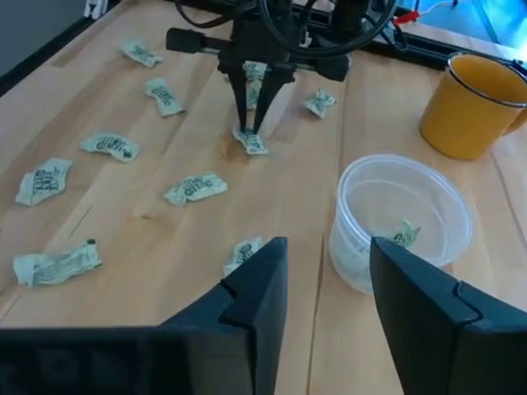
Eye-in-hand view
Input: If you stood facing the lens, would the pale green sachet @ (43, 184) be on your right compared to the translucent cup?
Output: yes
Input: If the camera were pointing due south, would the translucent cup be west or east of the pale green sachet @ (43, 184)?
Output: west
